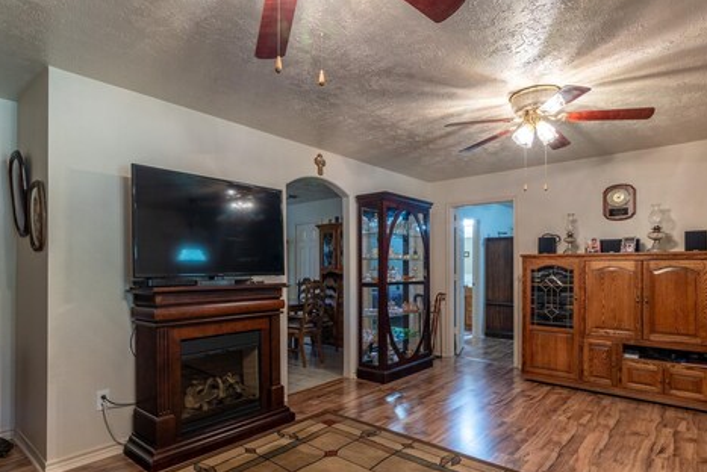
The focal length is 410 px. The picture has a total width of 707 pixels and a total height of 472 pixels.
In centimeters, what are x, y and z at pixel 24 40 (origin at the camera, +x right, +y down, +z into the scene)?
(-178, -105, 218)

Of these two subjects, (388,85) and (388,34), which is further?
(388,85)

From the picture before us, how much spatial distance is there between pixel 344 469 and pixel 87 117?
2.82 m

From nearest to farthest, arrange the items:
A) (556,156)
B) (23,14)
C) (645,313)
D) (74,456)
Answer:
1. (23,14)
2. (74,456)
3. (645,313)
4. (556,156)

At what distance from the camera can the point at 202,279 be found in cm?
297

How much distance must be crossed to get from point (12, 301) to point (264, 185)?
2.14 meters

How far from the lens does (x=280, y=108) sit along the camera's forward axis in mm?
3215

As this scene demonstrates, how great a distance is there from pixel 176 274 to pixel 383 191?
9.66 feet

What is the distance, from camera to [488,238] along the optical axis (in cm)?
793

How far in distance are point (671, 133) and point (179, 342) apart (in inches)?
184

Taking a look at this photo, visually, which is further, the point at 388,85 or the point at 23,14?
the point at 388,85

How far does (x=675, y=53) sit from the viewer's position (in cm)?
261

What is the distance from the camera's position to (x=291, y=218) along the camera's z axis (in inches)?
301

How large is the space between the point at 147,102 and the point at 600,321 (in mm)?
4655

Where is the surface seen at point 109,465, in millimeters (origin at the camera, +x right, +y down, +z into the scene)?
(-1576, 1482, 2417)

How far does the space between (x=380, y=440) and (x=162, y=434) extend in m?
1.51

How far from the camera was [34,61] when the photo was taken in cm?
239

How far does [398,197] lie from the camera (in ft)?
16.2

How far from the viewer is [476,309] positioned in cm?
773

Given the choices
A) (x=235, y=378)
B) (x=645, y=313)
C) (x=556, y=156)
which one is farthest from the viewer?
(x=556, y=156)

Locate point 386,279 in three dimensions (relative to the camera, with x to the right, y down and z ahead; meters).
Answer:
(0.37, 0.52, 4.83)

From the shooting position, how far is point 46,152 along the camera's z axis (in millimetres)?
2456
